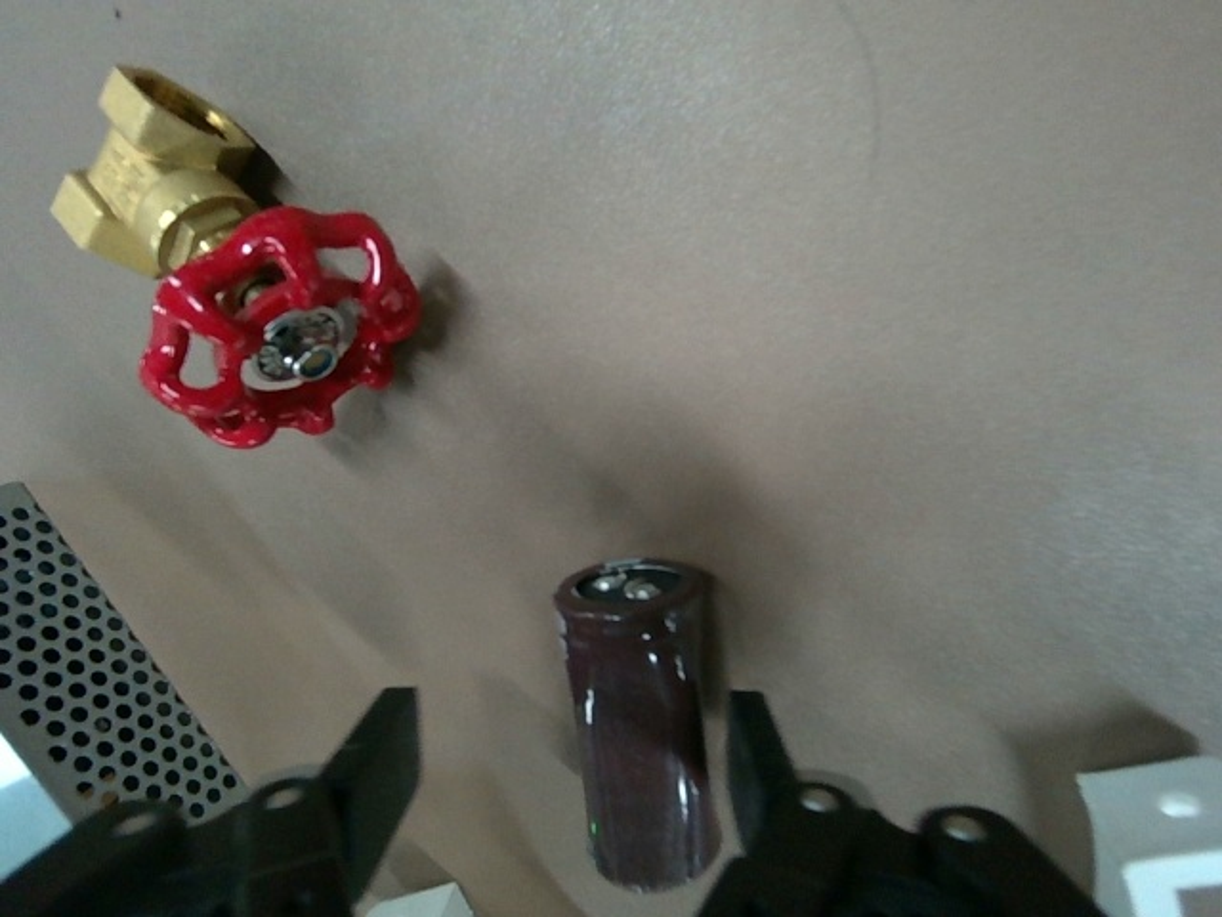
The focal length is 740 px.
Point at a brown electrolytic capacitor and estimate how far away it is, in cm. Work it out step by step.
Position in the image: (631, 612)
Opposite edges: (578, 728), (702, 721)
Apparent size = sqrt((702 - 578)^2 + (728 - 721)^2) = 124 px
Actual size: about 2.5 cm
Distance from the camera = focal length * actual size / apparent size = 740 * 2.5 / 124 = 14.9 cm
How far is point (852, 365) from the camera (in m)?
0.143
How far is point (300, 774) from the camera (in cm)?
19.8
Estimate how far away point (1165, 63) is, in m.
0.122
